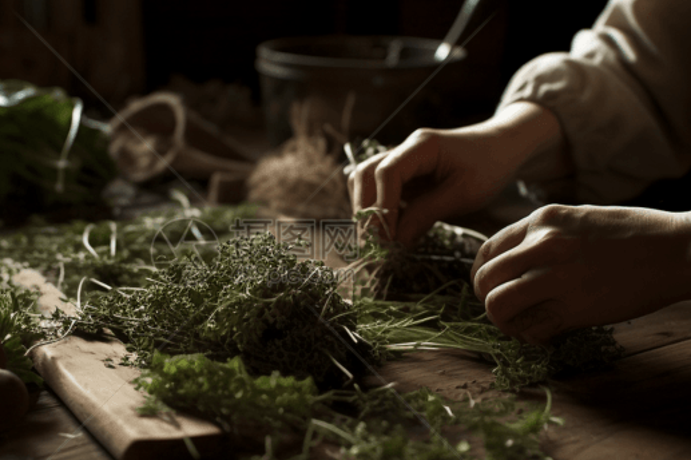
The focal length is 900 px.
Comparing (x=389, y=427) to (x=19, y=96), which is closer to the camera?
(x=389, y=427)

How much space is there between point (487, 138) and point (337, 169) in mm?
325

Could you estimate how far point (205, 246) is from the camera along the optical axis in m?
1.29

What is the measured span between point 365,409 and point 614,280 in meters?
0.29

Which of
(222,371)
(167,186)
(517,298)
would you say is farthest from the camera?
(167,186)

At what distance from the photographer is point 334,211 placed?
1.50 metres

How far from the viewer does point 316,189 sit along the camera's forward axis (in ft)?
4.88

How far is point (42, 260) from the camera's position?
47.3 inches

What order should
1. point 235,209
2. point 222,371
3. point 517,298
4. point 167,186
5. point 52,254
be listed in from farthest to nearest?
point 167,186
point 235,209
point 52,254
point 517,298
point 222,371

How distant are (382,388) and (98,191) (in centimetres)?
101

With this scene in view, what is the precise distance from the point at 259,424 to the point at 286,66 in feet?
3.39

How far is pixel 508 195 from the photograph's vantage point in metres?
1.61

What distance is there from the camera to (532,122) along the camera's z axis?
4.34 feet

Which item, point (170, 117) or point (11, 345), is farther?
point (170, 117)

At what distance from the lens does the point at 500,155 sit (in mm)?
1233

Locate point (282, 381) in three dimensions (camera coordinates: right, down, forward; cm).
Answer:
(-5, 13, 75)

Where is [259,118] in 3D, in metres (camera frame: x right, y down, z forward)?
(-0.24, -0.31, 2.46)

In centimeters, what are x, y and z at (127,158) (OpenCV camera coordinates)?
(-45, -15, 183)

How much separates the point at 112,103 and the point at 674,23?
1.50m

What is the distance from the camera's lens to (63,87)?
239cm

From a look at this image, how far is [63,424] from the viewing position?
783 mm

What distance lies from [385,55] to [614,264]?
1.16 metres

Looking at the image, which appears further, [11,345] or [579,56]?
[579,56]
